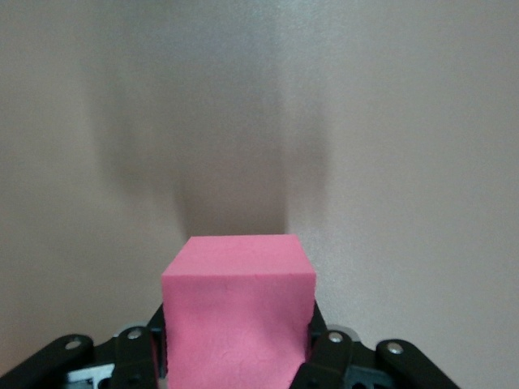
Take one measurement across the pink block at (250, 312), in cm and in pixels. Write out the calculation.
True span ≈ 5.7 cm
Edge pixels: (164, 312), (312, 312)
Span in the image = 312 - 164 = 148 px
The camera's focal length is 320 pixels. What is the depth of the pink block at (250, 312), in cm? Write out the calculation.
Depth = focal length × true span / span in the image = 320 × 5.7 / 148 = 12.3 cm
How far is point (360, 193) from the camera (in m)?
0.202
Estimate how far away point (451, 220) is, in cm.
20.3
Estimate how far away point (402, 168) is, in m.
0.198
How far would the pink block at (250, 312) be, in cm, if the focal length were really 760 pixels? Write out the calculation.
Depth = focal length × true span / span in the image = 760 × 5.7 / 148 = 29.3 cm
